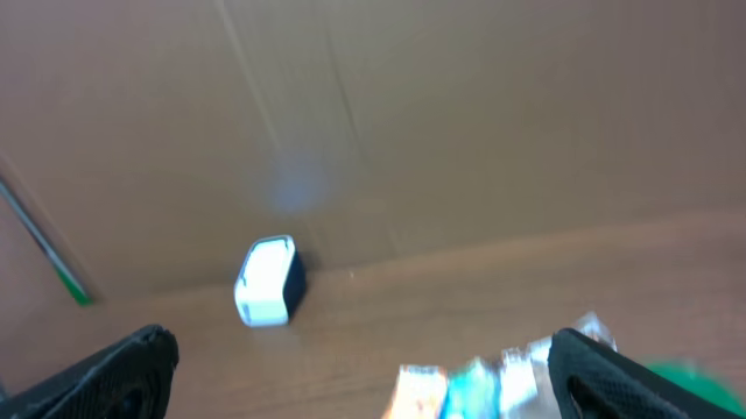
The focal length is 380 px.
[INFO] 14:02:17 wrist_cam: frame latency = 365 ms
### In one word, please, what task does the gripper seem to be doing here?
Picking

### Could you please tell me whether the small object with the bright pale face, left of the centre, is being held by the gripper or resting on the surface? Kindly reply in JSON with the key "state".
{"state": "resting on the surface"}

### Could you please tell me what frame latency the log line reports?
365 ms

### how should the end effector move to reach the spot at pixel column 490, row 384, relative to itself
(in mm) Digits only. Use signs: + is right and down and forward.
109, 218, 174

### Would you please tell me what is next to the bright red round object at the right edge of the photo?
The rounded object at the right edge is green rather than red, and a dark gripper finger is next to it.

